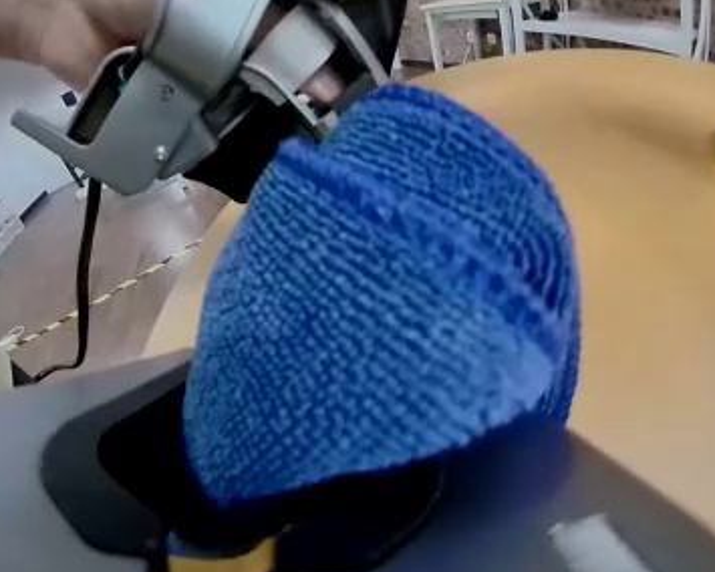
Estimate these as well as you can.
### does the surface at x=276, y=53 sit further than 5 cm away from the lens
yep

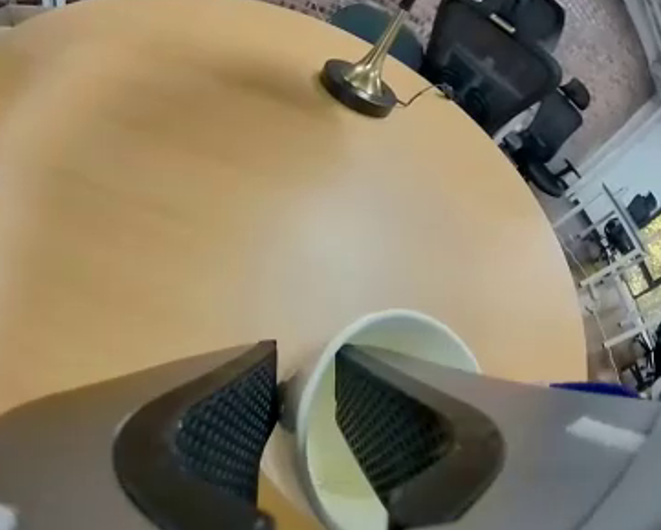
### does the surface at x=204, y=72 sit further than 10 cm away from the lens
yep

